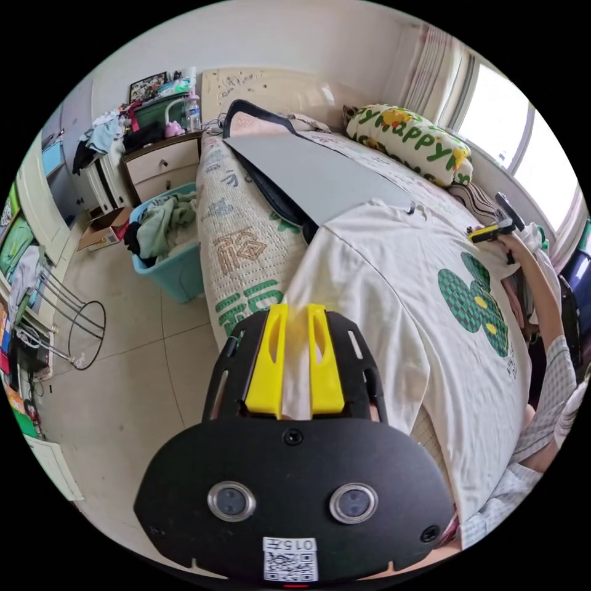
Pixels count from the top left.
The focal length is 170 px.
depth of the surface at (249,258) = 20.5cm
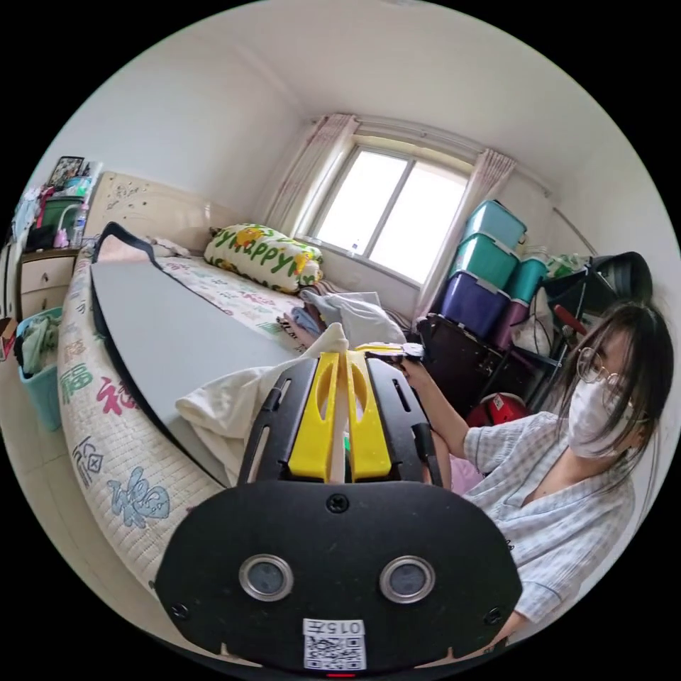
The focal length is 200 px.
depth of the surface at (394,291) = 169.8cm
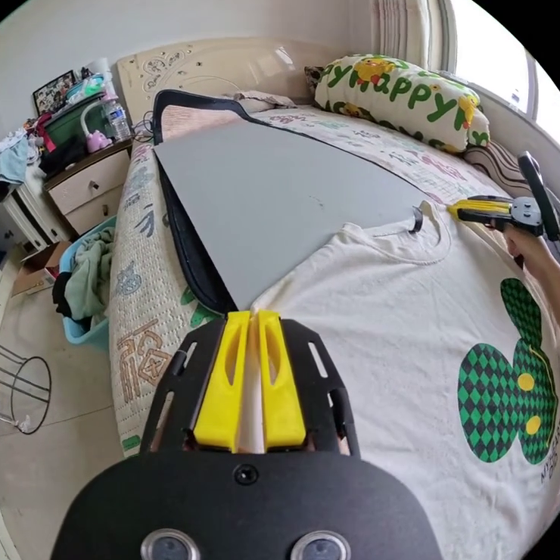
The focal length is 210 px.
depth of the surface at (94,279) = 40.0cm
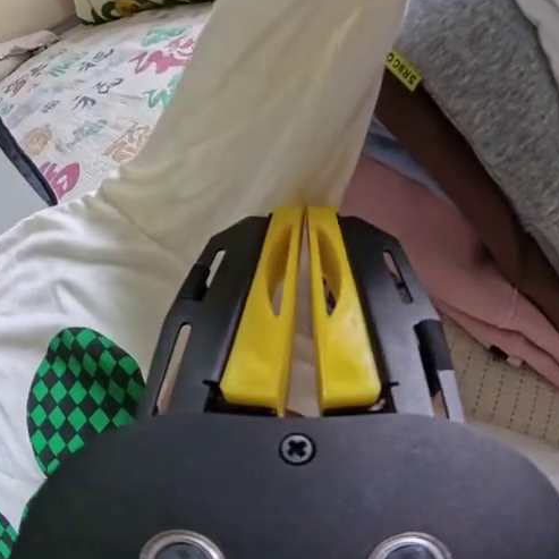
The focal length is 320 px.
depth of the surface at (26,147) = 39.1cm
